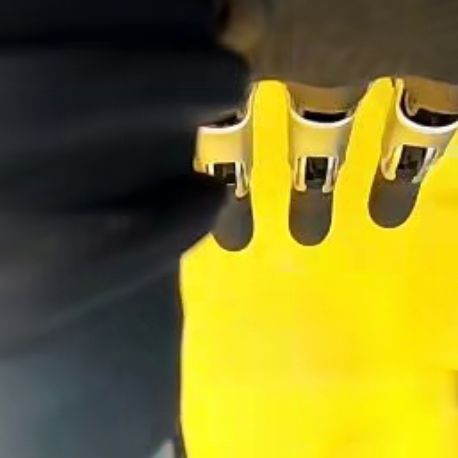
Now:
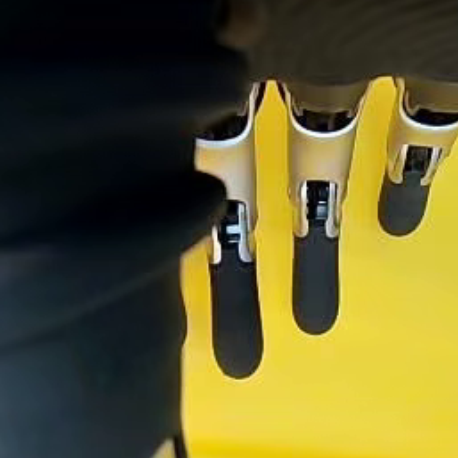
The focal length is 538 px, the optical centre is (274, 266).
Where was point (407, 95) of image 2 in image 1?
on the gripper
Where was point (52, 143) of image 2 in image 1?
on the gripper
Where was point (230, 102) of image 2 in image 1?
on the gripper
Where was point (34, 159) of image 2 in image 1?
on the gripper
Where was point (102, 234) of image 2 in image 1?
on the gripper
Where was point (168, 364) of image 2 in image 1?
on the gripper
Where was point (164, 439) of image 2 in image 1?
on the gripper
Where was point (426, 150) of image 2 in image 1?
on the gripper
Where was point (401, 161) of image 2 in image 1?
on the gripper
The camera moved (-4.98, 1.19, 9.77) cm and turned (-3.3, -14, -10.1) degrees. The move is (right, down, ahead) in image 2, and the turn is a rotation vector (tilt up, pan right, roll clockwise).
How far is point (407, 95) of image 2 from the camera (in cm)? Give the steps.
Match in image 1: it moves with the camera, so can't triangulate
Depth ≈ 11.6 cm
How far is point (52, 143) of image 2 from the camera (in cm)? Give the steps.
Match in image 1: it moves with the camera, so can't triangulate
Depth ≈ 4.5 cm
